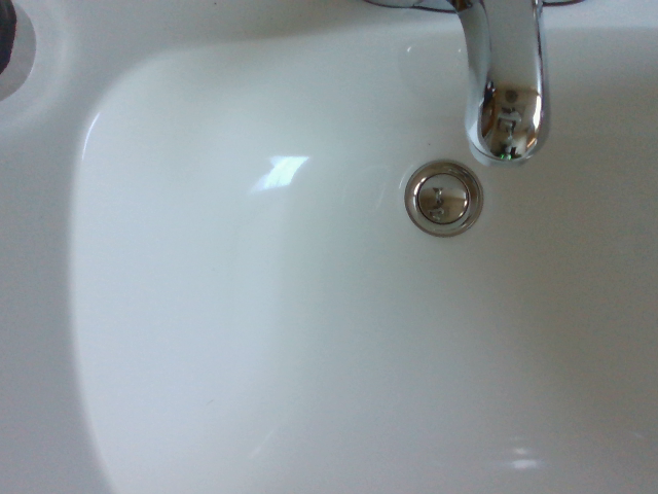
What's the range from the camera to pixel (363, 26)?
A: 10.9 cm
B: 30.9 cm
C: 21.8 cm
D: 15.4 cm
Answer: B: 30.9 cm
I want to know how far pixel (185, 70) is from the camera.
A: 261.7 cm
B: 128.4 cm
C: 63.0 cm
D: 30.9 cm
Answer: D: 30.9 cm
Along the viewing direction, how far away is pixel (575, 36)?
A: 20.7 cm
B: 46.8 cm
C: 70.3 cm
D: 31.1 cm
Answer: D: 31.1 cm
